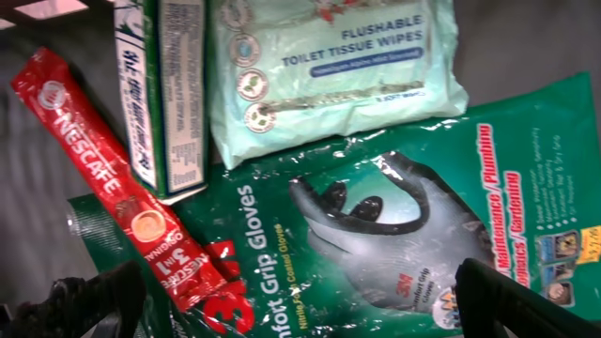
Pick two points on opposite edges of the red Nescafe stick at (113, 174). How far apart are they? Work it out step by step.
Real size ≈ 16.0 cm
Edges: (28, 61), (204, 296)
Size in pixels = √((204 − 28)² + (296 − 61)²) = 294 px
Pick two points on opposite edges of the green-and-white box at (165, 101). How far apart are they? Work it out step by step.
Real size ≈ 3.6 cm
Edges: (122, 102), (202, 101)
Size in pixels = √((202 − 122)² + (102 − 101)²) = 80 px
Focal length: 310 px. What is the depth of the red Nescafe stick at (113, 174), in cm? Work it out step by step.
Depth = focal length × real size / size in pixels = 310 × 16.0 / 294 = 16.9 cm
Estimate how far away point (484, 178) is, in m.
0.16
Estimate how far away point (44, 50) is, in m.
0.16
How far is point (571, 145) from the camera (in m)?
0.16
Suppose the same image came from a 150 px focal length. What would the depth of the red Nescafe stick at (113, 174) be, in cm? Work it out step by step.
Depth = focal length × real size / size in pixels = 150 × 16.0 / 294 = 8.2 cm
